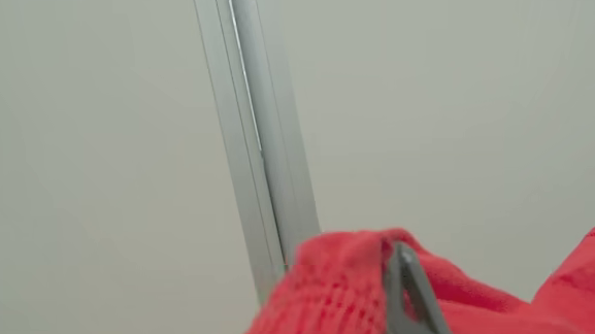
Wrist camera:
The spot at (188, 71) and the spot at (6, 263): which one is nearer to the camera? the spot at (6, 263)
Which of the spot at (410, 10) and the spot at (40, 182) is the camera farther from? the spot at (410, 10)
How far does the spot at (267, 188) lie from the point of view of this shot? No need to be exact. approx. 436mm
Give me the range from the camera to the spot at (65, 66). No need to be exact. approx. 403mm
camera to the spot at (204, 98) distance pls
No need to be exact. approx. 434mm
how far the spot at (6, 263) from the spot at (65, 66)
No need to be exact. approx. 144mm
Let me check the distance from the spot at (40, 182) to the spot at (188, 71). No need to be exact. approx. 136mm
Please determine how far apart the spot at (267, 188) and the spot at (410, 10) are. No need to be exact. approx. 231mm
